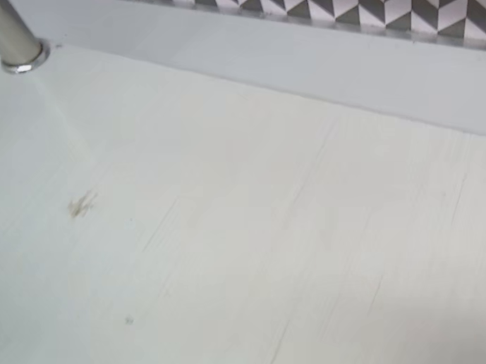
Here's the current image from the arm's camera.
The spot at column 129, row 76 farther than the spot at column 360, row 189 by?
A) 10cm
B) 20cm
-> A
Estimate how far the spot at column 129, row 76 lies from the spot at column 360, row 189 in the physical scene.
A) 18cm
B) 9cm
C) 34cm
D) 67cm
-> A
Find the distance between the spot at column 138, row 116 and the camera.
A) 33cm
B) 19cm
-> A
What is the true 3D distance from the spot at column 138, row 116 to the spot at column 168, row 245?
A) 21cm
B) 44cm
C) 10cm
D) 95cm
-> C
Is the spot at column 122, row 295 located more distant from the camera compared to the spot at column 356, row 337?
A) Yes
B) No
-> A
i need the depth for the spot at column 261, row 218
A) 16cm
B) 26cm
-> B
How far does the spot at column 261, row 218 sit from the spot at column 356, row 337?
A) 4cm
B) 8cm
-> B
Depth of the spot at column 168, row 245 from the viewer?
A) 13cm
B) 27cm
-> B
